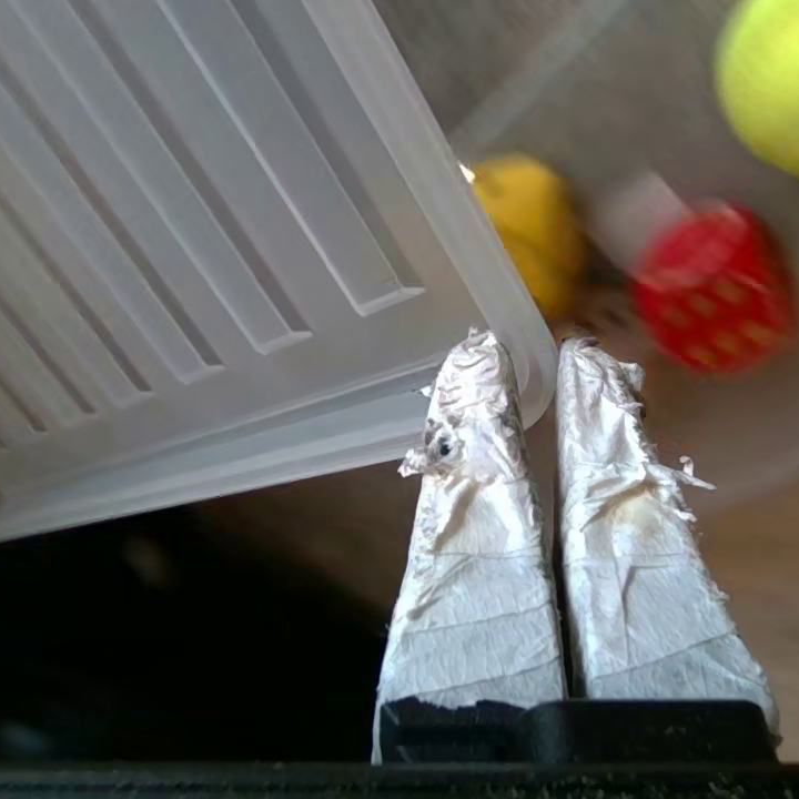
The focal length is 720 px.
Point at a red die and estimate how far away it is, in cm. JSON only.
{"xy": [712, 290], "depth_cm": 26.2}
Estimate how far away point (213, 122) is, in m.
0.17
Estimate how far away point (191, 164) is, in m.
0.17
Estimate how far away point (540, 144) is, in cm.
28.7
